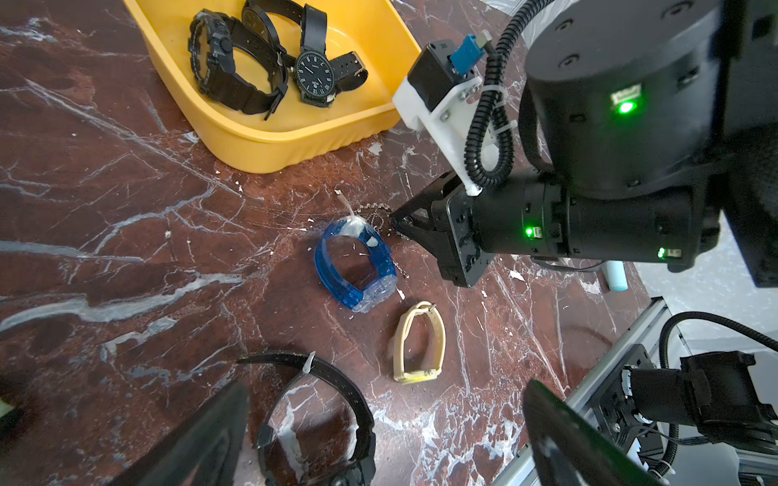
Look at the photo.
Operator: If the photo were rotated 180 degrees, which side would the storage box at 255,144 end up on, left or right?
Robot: right
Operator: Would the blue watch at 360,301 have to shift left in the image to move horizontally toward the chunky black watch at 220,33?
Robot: yes
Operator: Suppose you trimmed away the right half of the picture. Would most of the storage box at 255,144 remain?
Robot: yes
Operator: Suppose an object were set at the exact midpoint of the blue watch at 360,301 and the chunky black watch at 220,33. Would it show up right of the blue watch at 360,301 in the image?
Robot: no
